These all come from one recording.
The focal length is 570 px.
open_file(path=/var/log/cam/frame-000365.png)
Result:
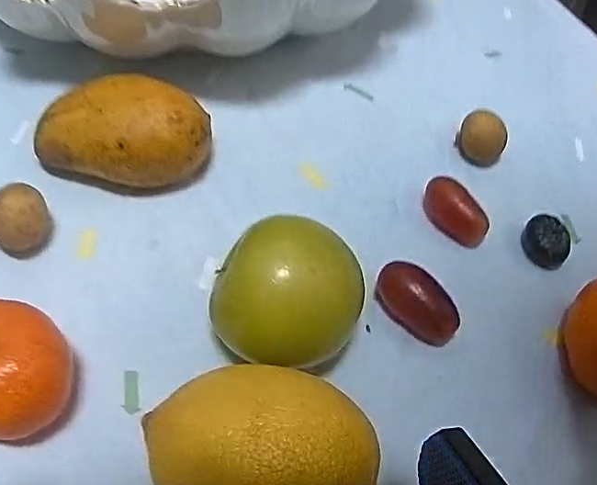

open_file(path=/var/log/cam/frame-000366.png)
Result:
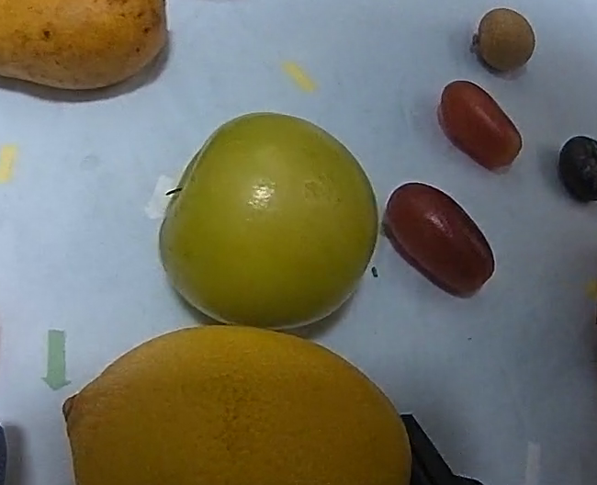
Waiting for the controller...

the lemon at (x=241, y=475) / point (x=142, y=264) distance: 7.7 centimetres
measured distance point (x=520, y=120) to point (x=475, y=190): 4.0 centimetres
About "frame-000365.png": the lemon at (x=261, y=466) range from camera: 12.2 centimetres
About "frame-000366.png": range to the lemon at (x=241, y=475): 7.7 centimetres
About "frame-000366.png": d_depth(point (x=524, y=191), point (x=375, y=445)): 8.3 centimetres
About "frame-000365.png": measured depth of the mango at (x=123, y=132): 20.3 centimetres
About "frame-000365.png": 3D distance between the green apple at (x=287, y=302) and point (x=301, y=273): 0.9 centimetres
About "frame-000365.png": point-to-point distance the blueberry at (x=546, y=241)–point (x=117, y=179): 17.3 centimetres
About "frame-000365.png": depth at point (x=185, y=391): 14.0 centimetres
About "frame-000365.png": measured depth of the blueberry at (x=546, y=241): 21.4 centimetres
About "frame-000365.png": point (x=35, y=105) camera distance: 24.9 centimetres
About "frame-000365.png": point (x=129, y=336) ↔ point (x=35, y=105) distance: 13.7 centimetres
